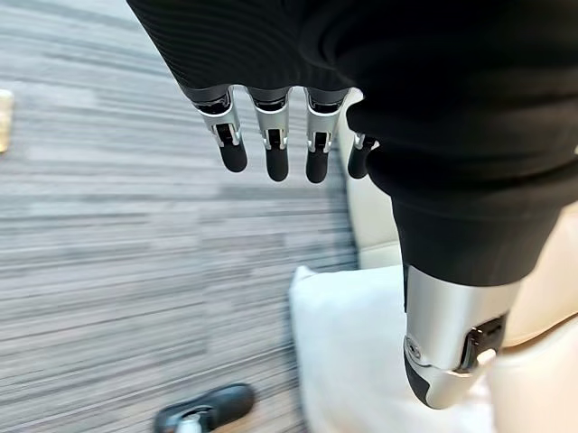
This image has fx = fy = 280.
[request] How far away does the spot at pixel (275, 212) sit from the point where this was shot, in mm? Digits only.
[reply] 696
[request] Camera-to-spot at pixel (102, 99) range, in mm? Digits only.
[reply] 563
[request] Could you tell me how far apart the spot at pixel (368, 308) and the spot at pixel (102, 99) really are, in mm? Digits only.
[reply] 649
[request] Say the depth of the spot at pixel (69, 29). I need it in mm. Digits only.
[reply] 556
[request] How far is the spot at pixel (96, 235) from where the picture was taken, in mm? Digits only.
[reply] 512
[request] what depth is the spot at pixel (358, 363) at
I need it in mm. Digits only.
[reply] 494
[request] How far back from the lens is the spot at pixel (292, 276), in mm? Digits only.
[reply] 688
